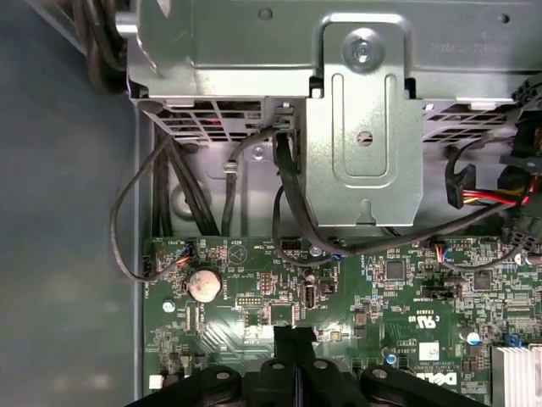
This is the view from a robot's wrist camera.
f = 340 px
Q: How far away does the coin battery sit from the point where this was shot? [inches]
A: 8.2
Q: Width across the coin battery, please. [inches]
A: 0.8
